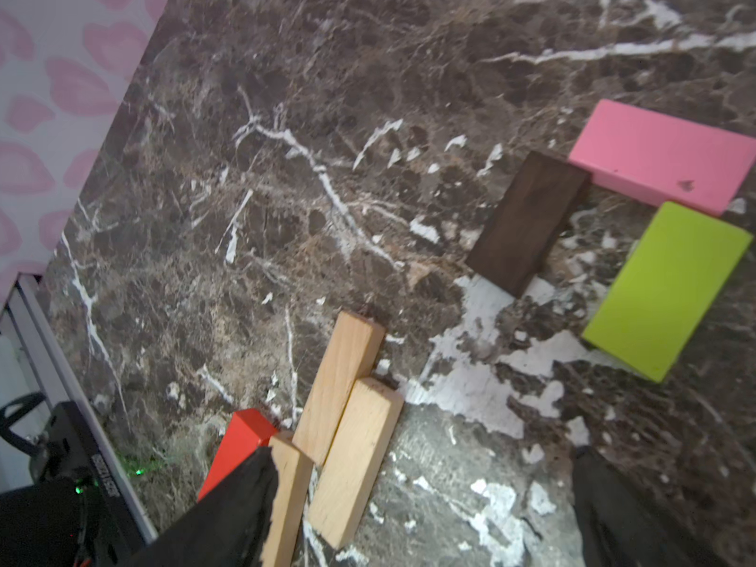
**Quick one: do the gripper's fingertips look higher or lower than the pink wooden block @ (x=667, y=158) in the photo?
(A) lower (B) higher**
A

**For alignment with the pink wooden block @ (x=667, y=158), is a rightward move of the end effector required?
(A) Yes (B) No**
A

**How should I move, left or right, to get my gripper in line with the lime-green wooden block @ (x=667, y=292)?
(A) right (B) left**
A

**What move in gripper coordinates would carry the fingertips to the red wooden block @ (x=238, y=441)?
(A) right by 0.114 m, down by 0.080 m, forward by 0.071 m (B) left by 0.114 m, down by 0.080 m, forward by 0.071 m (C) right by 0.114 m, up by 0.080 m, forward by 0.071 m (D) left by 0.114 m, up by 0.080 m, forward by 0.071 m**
B

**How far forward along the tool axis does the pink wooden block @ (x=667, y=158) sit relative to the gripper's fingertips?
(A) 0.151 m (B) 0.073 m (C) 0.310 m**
B

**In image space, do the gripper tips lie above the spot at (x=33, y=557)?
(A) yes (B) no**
A

